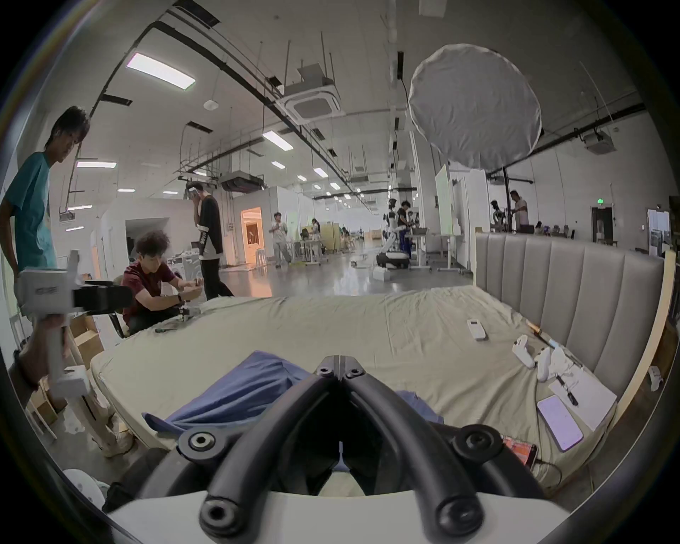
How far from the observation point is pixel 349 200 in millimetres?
7543

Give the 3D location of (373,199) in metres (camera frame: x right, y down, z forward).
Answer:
(1.295, -2.797, 7.395)

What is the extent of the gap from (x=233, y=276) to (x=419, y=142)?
707.3 centimetres

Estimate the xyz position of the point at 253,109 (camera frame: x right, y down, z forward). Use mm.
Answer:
(-2664, -4972, 4456)

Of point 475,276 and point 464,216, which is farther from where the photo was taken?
point 464,216

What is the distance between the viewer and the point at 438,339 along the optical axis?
630mm

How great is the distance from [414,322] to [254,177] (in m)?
7.994

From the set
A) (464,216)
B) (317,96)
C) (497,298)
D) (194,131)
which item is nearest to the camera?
(497,298)

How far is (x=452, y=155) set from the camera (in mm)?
1077

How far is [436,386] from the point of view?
421mm

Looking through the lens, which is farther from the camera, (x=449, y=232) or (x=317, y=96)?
(x=449, y=232)

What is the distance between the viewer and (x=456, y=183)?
348.8 cm

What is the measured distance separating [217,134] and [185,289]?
742.4cm

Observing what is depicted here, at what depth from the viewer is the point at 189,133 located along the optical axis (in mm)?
4611

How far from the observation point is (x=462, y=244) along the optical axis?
3583 millimetres

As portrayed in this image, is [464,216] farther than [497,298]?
Yes

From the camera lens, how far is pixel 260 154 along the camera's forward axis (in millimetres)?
6809

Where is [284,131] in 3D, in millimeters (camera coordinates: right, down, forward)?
(-1412, -3561, 4163)

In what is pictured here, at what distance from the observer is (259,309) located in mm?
1113

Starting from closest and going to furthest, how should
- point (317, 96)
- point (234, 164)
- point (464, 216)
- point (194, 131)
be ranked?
1. point (317, 96)
2. point (464, 216)
3. point (194, 131)
4. point (234, 164)

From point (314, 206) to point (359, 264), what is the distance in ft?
12.465

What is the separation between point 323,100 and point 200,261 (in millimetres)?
3172

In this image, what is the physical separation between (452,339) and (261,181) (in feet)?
27.636
